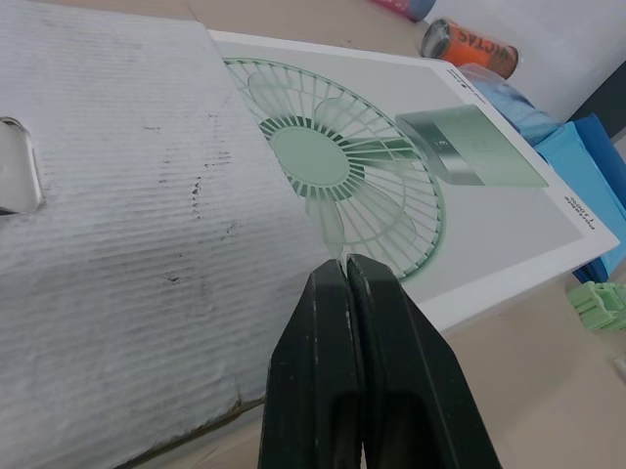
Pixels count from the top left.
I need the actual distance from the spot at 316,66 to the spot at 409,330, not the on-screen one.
Approx. 14.8 cm
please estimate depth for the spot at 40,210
Approx. 8.9 cm
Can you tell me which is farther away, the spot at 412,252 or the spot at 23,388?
The spot at 412,252
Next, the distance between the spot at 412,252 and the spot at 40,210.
Approx. 10.5 cm
